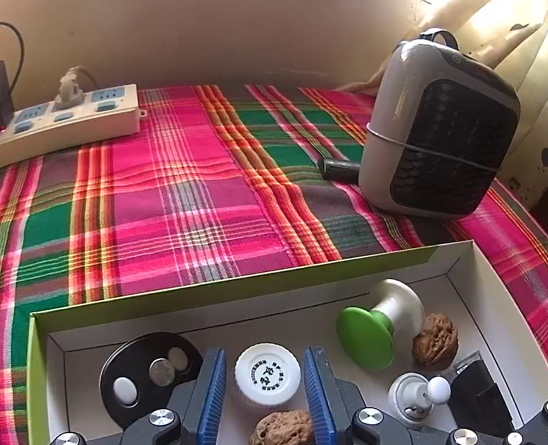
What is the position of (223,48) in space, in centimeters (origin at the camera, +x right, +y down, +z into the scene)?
(-6.5, -24.0, 38.7)

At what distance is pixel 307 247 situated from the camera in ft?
0.634

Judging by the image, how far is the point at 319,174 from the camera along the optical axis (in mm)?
260

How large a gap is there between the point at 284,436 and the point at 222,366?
0.110 ft

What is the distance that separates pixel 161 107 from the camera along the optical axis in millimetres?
310

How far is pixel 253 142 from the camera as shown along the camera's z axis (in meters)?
0.281

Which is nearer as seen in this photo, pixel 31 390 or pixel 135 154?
pixel 31 390

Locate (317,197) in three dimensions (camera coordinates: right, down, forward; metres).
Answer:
(0.032, -0.019, 0.233)

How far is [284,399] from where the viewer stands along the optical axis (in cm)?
10.5

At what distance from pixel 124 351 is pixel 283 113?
0.991ft

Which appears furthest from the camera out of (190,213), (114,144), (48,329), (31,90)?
(31,90)

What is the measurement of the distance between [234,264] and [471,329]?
0.155 metres

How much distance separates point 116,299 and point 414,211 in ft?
0.675

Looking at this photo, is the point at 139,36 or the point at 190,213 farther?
the point at 139,36

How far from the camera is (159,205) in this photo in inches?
7.76

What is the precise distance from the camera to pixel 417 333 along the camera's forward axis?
13.7 centimetres

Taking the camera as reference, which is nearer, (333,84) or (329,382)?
(329,382)

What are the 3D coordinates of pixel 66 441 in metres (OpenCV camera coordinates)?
(-0.053, 0.053, 0.053)

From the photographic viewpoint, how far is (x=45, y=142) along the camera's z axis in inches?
8.78

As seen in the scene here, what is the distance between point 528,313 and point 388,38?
0.442 meters

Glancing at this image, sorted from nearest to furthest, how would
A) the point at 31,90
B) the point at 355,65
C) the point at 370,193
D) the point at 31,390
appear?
the point at 31,390
the point at 370,193
the point at 31,90
the point at 355,65

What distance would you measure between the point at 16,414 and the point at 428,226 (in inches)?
11.49

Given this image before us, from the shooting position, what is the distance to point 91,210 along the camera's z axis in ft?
0.607
